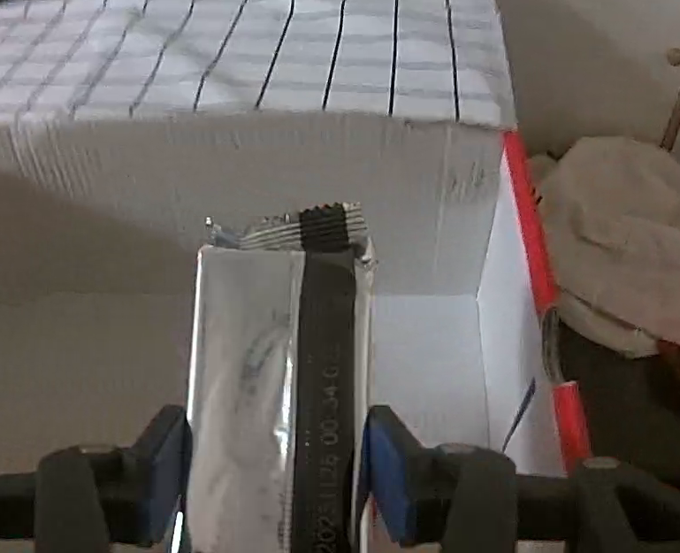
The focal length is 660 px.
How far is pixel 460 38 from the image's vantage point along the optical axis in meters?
0.516

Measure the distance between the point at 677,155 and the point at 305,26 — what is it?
22.02 inches

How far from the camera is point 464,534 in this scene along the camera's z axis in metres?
0.072

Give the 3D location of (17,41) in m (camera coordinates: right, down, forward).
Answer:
(-0.302, -0.224, 0.541)

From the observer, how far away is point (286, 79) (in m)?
0.477

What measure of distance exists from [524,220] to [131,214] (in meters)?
0.180

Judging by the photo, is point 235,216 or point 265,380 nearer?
point 265,380

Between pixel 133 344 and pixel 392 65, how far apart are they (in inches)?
11.71

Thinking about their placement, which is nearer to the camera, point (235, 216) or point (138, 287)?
point (235, 216)

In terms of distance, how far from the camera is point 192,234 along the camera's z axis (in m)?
0.308

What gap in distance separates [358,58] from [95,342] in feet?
1.004

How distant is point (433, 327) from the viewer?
1.055ft

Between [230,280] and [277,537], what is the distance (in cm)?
5.0

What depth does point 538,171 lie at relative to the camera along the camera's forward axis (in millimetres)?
771

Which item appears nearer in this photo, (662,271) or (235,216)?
(235,216)

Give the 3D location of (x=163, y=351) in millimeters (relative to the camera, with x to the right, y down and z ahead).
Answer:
(-87, 37, 314)

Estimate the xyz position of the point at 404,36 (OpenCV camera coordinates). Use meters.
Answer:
(0.056, -0.197, 0.516)

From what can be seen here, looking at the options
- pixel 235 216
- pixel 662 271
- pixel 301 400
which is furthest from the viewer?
pixel 662 271

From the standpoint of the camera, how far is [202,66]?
19.25 inches

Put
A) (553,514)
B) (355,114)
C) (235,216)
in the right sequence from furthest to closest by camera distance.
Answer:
(235,216) > (355,114) > (553,514)

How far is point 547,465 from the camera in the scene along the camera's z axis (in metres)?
0.187

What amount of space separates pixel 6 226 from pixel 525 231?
24.6cm

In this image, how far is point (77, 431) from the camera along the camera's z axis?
0.929ft
